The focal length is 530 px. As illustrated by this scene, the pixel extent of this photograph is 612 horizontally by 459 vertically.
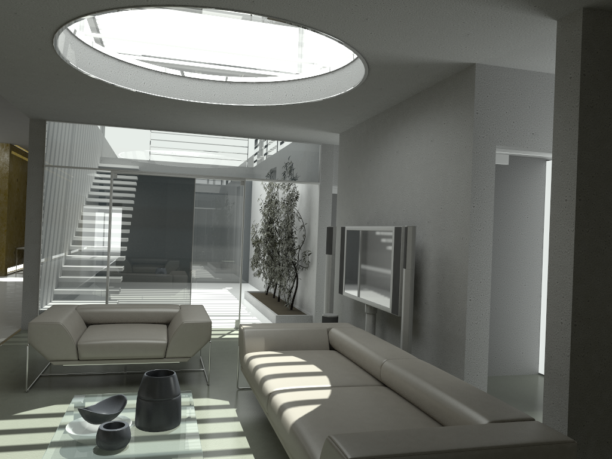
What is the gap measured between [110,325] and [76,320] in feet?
1.09

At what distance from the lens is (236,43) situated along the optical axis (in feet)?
14.9

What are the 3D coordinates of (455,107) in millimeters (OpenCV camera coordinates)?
(1189, -974, 4225)

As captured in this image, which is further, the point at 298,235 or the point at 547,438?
the point at 298,235

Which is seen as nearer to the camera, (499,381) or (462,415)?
(462,415)

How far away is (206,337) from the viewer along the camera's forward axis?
15.3 ft

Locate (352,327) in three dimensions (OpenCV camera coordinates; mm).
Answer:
(404, 853, 4628)

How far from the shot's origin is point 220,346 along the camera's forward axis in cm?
623

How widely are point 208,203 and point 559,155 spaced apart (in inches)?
201

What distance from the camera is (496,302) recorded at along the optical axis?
166 inches

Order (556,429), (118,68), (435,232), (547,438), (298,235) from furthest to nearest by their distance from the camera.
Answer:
(298,235), (118,68), (435,232), (556,429), (547,438)

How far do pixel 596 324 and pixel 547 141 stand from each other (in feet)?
5.54

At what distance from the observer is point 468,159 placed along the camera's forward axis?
400cm

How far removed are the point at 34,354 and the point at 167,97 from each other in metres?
3.01

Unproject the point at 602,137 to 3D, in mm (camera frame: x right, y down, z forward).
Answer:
(1675, -522, 2997)

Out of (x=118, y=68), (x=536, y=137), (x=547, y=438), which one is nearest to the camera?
(x=547, y=438)

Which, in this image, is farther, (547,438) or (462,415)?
(462,415)

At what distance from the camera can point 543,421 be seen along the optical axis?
3.13m

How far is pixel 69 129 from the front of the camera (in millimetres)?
6905

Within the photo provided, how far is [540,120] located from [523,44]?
779 mm

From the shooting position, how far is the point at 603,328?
301 cm

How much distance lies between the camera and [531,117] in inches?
161

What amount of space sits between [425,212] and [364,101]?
1.36 metres
